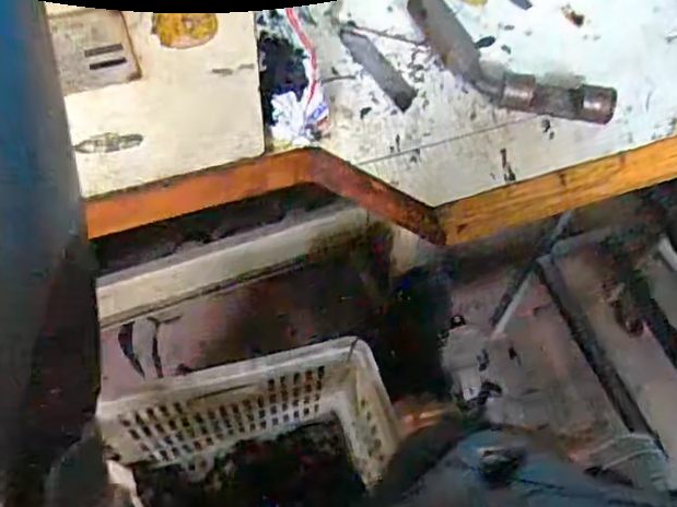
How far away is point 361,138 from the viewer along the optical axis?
448mm

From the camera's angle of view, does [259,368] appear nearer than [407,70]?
No

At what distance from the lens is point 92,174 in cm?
39.5

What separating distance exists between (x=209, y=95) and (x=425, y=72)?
17.4 centimetres

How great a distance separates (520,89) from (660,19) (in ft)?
0.539

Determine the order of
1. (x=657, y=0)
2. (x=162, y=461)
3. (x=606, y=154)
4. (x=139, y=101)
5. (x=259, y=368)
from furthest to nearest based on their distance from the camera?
(x=162, y=461) → (x=259, y=368) → (x=657, y=0) → (x=606, y=154) → (x=139, y=101)

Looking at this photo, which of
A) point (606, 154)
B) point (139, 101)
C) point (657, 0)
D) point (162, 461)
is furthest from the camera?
point (162, 461)

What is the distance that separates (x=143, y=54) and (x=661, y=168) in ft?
1.142

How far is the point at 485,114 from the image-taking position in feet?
1.510

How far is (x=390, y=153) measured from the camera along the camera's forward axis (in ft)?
1.452

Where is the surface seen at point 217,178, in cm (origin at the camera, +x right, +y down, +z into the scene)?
(-7.8, -4.8, 43.8)

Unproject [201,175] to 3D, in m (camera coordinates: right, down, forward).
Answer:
(-0.087, -0.050, 0.432)

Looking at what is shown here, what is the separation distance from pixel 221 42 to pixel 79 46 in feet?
0.230

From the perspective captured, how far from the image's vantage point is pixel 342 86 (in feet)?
1.543

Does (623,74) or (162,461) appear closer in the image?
(623,74)

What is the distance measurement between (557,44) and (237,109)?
255 millimetres

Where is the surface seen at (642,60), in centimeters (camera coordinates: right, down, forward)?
(22.0, -14.0, 49.1)

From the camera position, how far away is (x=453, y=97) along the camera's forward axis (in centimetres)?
46.6

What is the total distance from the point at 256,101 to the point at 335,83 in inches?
3.69

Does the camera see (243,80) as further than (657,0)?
No

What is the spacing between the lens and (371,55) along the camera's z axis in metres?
0.487

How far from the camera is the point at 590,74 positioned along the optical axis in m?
0.482

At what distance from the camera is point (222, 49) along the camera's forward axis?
35.4 centimetres
